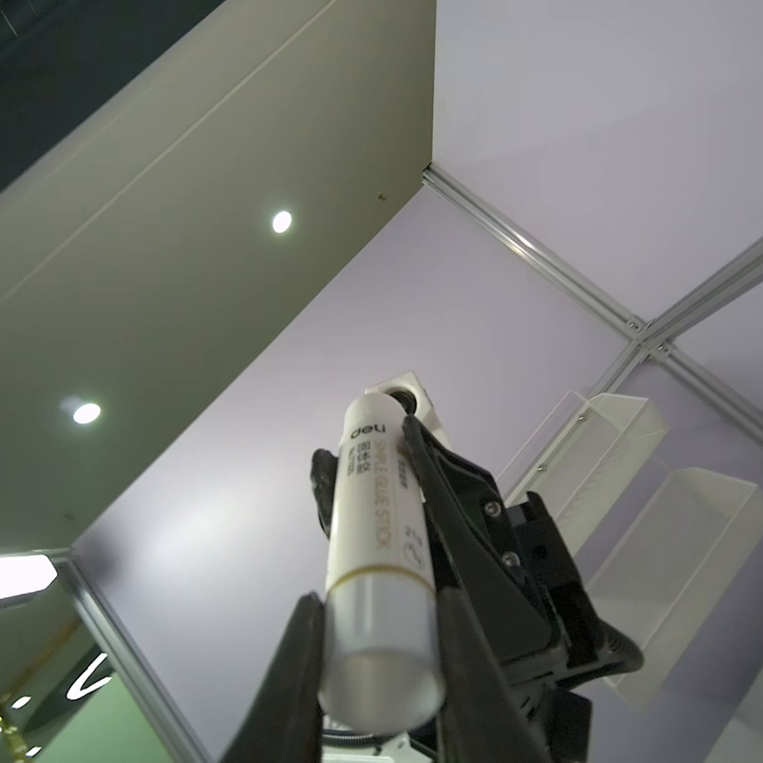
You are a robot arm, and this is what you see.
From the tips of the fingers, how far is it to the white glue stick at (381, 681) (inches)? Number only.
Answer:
0.8
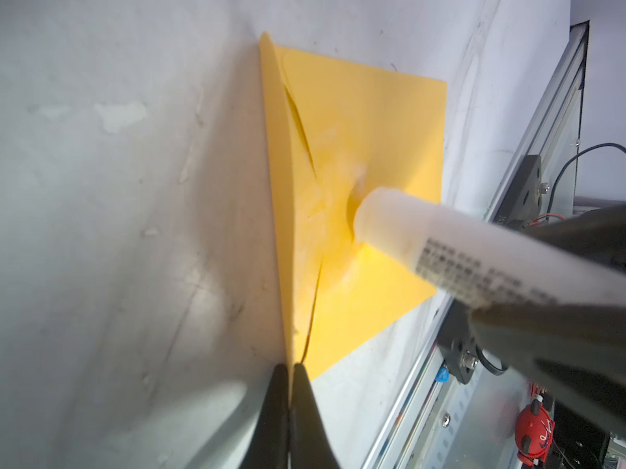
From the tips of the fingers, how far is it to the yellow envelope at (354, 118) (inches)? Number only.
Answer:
3.6
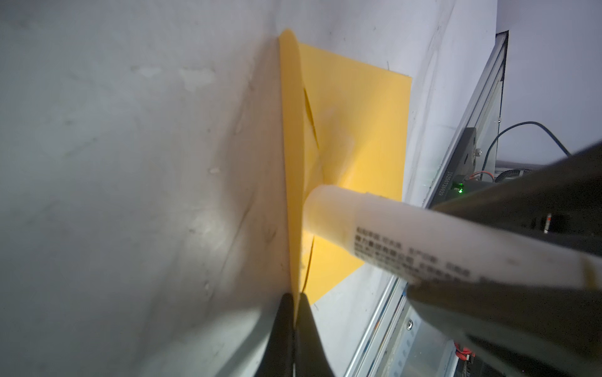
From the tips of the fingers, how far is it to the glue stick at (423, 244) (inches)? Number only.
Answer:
2.4
